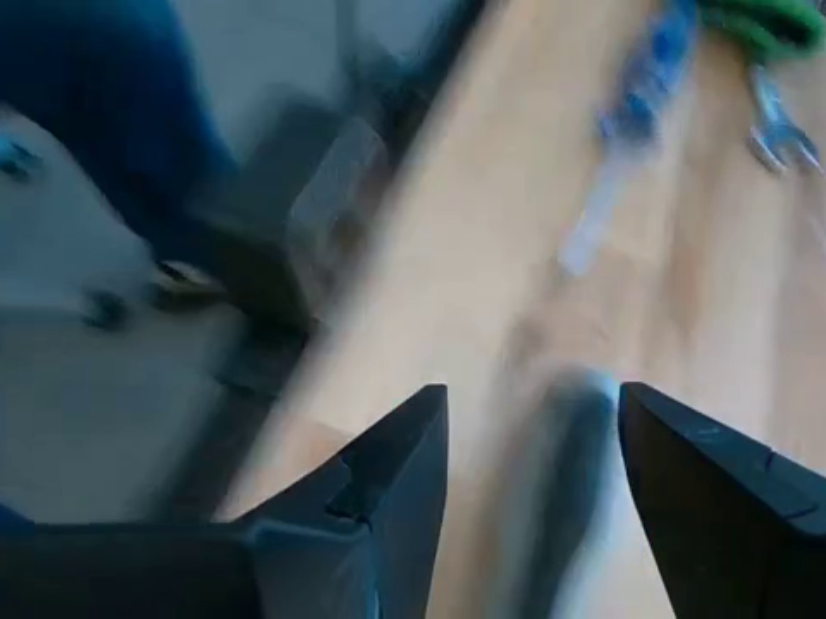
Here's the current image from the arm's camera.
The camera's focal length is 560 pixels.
the grey handle seen at (553, 465) lateral displacement relative to the gripper: Right by 0.4 in.
Up/down (gripper camera) from the gripper axis to the grey handle seen at (553, 465): Down.
the grey handle seen at (553, 465) ahead of fingertips along the gripper's pointing direction: 1.5 in.
